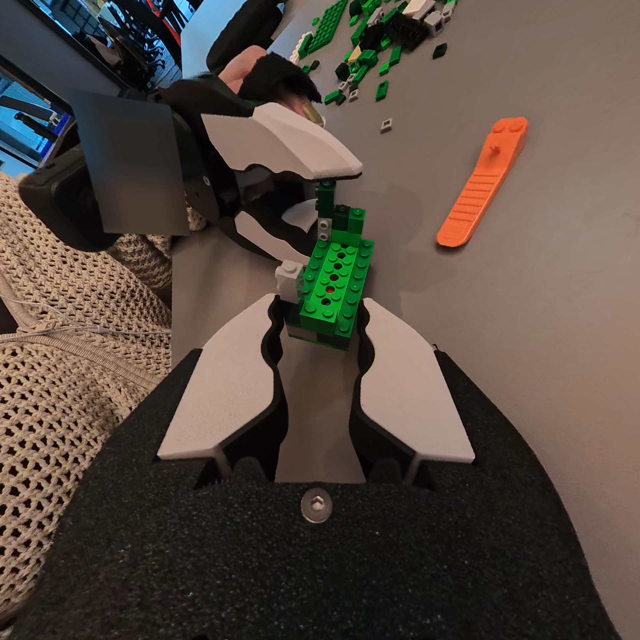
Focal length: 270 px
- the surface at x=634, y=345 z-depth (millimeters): 96
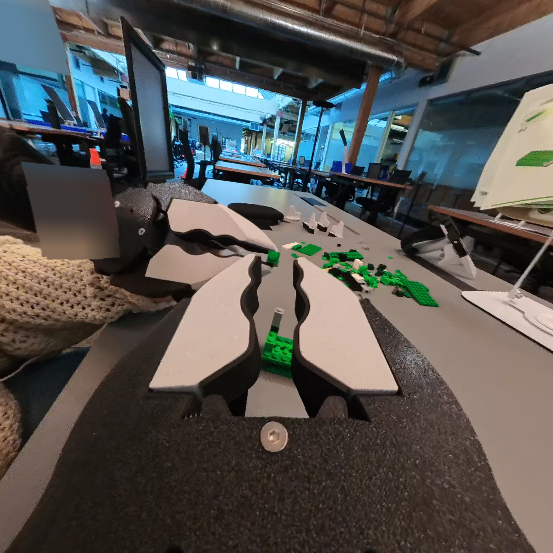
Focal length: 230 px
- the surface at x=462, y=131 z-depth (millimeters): 4246
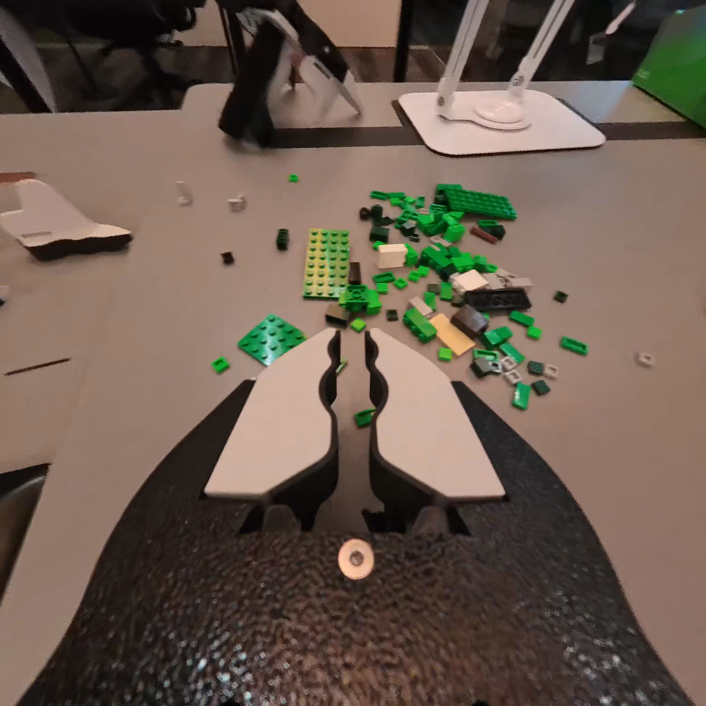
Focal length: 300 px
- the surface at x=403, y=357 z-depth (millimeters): 107
